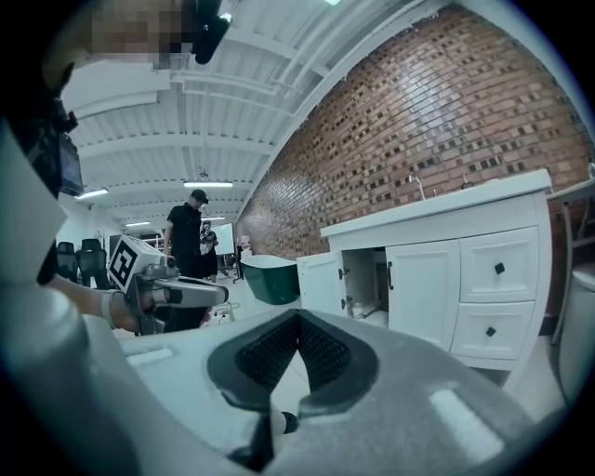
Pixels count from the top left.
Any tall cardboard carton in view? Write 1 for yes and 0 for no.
0
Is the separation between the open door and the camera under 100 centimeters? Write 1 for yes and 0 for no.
1
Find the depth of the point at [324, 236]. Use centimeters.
Approx. 82.5 centimeters
